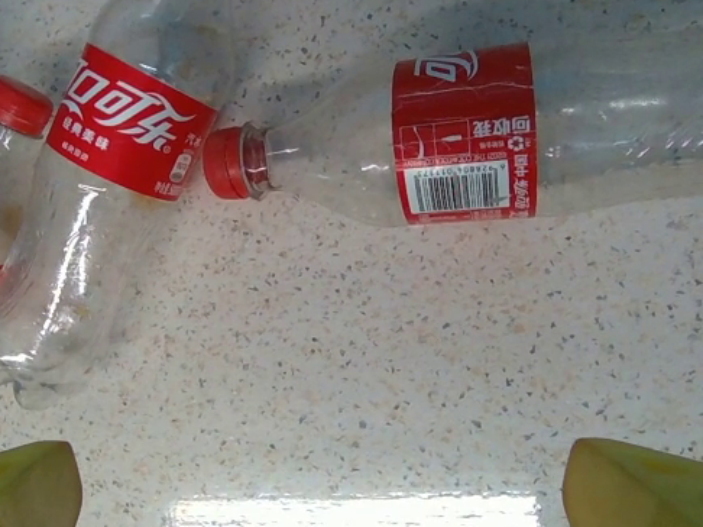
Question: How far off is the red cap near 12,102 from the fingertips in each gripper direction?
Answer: 5.6 in to the left, 0.9 in up and 7.9 in forward

